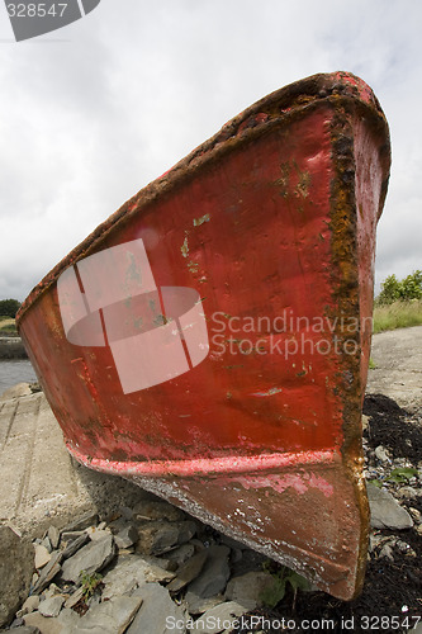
Operator: What distance is the gray rock located at (132, 576) from the camera at? (Unit: m) Tell me briefly.
Robot: Close to 1.51 m.
Operator: the depth at the rusty boat? (Unit: m) Tell me briefly.
Robot: 1.18 m or so.
Operator: What's the straight distance from the gray rock located at (132, 576) over to the rusty boat located at (235, 327)? (Unit: m) Tell me briefly.
Robot: I'd say 0.99 m.
